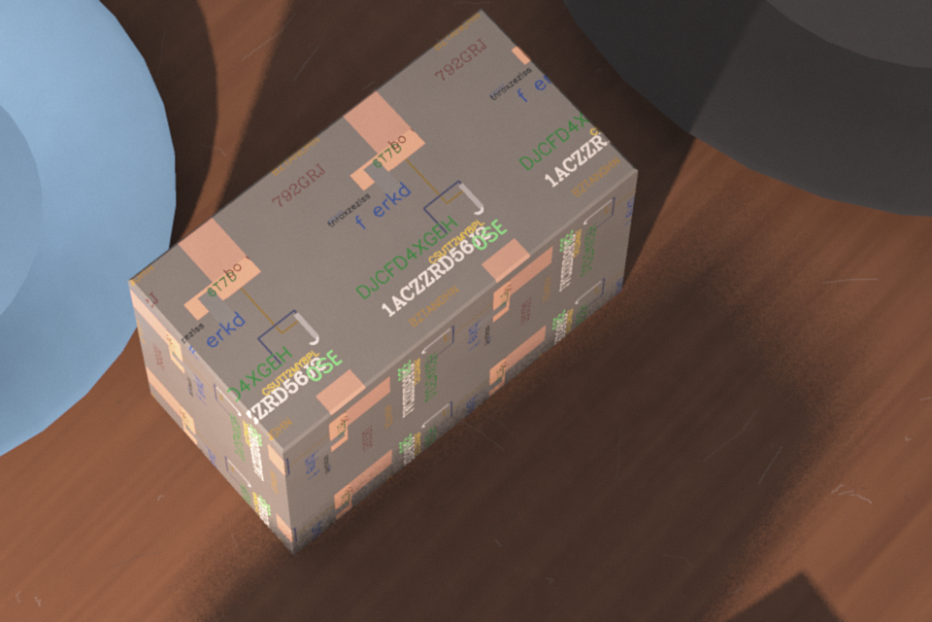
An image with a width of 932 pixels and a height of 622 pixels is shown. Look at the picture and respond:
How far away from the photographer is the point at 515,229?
2.957 feet

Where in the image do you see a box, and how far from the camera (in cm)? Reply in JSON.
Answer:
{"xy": [385, 279], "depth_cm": 89.6}

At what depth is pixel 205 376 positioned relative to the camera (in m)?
0.895

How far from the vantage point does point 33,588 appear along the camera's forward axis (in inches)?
37.48

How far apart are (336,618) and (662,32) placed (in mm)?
193

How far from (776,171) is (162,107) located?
6.80 inches

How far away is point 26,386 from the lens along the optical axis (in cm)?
95.8

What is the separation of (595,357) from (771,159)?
0.074m

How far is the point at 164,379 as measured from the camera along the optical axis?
3.091ft

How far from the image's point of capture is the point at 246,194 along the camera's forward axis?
0.904 metres

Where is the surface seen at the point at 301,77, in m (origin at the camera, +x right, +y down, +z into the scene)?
(-0.047, -0.067, 1.010)

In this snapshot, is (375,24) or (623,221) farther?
(375,24)

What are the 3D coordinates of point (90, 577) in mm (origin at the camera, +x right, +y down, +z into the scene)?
(-102, 72, 953)

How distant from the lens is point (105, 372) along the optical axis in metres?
0.975

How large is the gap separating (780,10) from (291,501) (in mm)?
217

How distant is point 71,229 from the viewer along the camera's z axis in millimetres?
982

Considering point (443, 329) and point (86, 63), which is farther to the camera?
point (86, 63)
